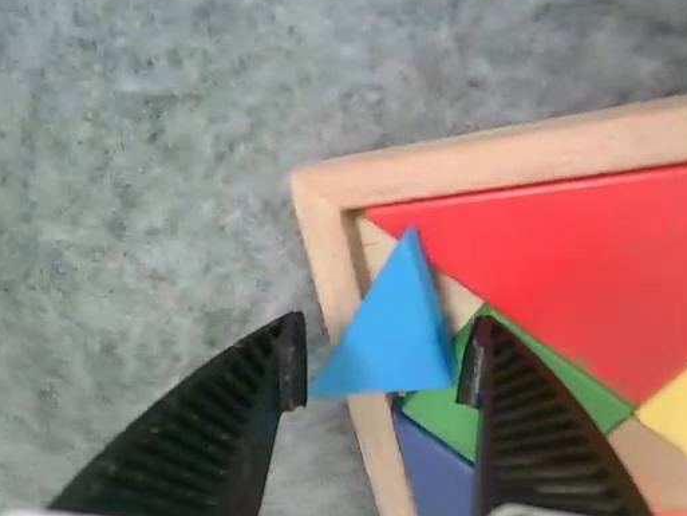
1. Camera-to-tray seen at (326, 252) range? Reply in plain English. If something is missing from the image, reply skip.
From the viewpoint of this photo, the tray seen at (326, 252) is 136 mm away.
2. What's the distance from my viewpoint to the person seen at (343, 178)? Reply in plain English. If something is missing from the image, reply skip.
skip
